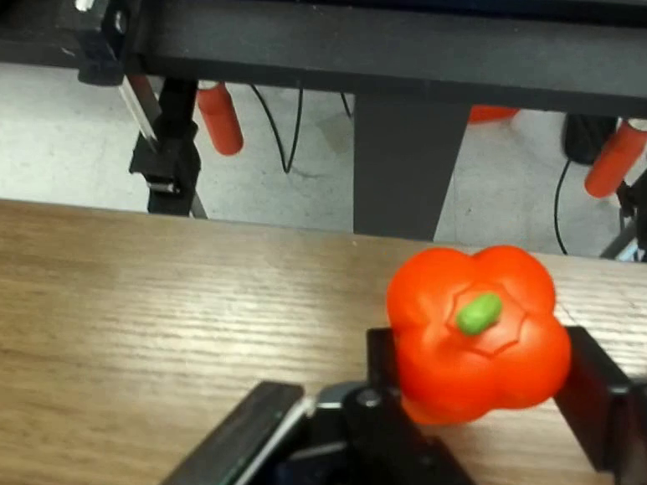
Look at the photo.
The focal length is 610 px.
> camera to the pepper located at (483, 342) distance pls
5.9 inches.
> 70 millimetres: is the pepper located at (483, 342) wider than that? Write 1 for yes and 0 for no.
0
